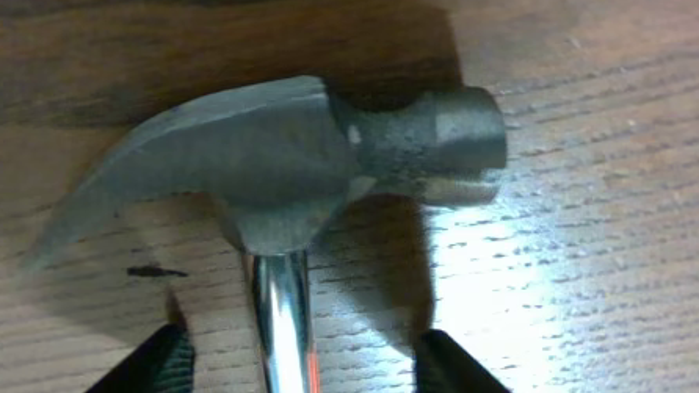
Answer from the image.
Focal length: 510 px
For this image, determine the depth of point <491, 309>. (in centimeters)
It's 9.8 cm away.
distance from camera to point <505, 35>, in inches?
Somewhere near 2.9 in.
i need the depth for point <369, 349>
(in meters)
Maybe 0.101 m.
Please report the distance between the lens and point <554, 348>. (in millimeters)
The camera is 105 mm from point <554, 348>.
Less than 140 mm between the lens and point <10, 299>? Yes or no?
yes
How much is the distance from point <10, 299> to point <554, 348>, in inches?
Around 4.1 in.
